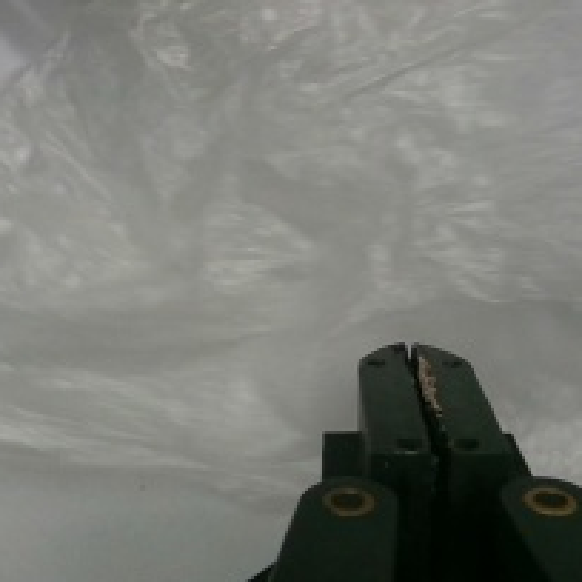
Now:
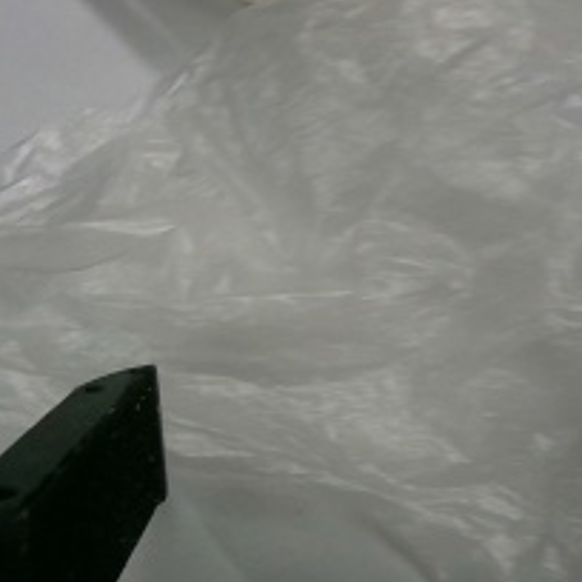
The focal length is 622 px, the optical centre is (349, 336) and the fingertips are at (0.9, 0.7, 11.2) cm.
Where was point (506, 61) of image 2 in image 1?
[330, 48]
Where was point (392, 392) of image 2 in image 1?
[231, 375]
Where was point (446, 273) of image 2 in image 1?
[281, 260]
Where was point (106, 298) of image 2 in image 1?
out of view
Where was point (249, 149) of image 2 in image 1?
[95, 144]
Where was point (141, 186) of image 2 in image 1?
out of view
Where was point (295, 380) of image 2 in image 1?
[141, 369]
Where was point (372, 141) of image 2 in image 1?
[207, 133]
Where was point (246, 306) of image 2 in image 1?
[94, 301]
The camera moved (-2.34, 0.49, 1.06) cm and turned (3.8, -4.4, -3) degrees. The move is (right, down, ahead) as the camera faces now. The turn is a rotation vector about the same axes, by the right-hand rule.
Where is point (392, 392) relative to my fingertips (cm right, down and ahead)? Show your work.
In image 1: (231, 375)
Lens distortion: small
With the camera's turn undone = (231, 375) rotated by (-3.8, 4.4, 3) degrees = (276, 411)
Disparity in x = 276 − 392 = -116 px
Pixels from centre = 276 − 349 = -73 px
Depth = (focal length × move right − pixels from centre × move ahead) ÷ disparity = (622 × (-2.34) − (-73) × 1.06) ÷ (-116) = (-1455.48 − (-77.38)) ÷ (-116) = -1378.1 ÷ (-116) = 11.9 cm
Right of the camera = (x − centre x) × depth ÷ focal length = (392 − 349) × 11.9 ÷ 622 = 0.8 cm
Down from the camera = (y − centre y) × depth ÷ focal length = (392 − 336) × 11.9 ÷ 622 = 1.1 cm
From the fingertips = (right, down, depth) − fingertips = (0.8, 1.1, 11.9) − (0.9, 0.7, 11.2) = (-0.1, 0.4, 0.7) cm
Between the fingers? maybe
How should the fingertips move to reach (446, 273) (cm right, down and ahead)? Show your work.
In image 1: (281, 260)
Lens distortion: small
With the camera's turn undone = (281, 260) rotated by (-3.8, 4.4, 3) degrees = (332, 300)
Disparity in x = 332 − 446 = -114 px
Pixels from centre = 332 − 349 = -17 px
Depth = (focal length × move right − pixels from centre × move ahead) ÷ disparity = (622 × (-2.34) − (-17) × 1.06) ÷ (-114) = (-1455.48 − (-18.02)) ÷ (-114) = -1437.46 ÷ (-114) = 12.6 cm
Right of the camera = (x − centre x) × depth ÷ focal length = (446 − 349) × 12.6 ÷ 622 = 2.0 cm
Down from the camera = (y − centre y) × depth ÷ focal length = (273 − 336) × 12.6 ÷ 622 = -1.3 cm
From the fingertips = (right, down, depth) − fingertips = (2.0, -1.3, 12.6) − (0.9, 0.7, 11.2) = (1.1, -2.0, 1.4) cm
Between the fingers? no
